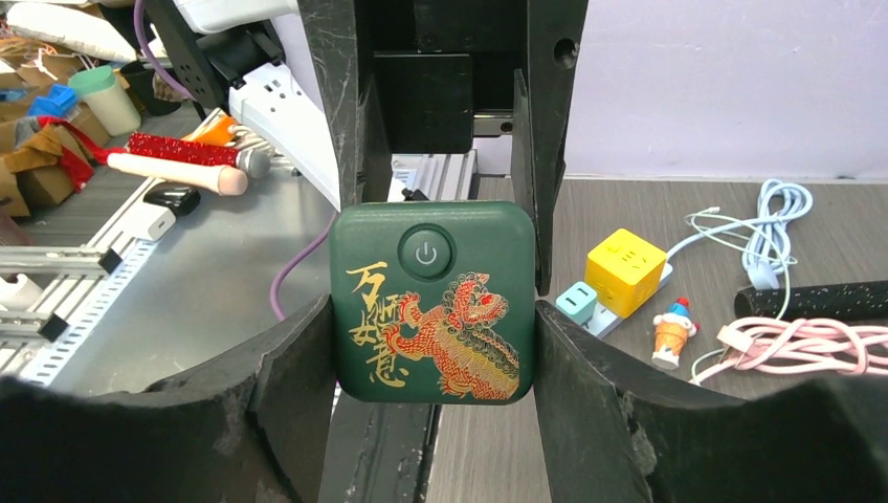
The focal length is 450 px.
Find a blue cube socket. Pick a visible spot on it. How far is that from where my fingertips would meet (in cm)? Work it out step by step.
Where the fingertips would meet: at (437, 304), depth ≈ 14.9 cm
Blue cube socket: at (575, 301), depth ≈ 45.9 cm
Forward = object depth - fingertip depth = 45.9 - 14.9 = 31.0 cm
Right of the fingertips ≈ 13.4 cm
Down from the fingertips ≈ 3.2 cm
Straight-line distance = sqrt(forward^2 + right^2 + down^2) = sqrt(31.0^2 + 13.4^2 + 3.2^2) = 33.9 cm
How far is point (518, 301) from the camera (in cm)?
11.9
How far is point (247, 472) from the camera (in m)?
0.08
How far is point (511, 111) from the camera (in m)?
0.20
